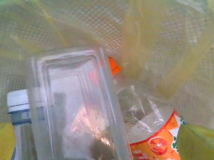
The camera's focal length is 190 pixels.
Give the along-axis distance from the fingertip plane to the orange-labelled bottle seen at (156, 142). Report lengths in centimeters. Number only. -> 3.7
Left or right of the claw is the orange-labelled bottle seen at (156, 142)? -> right
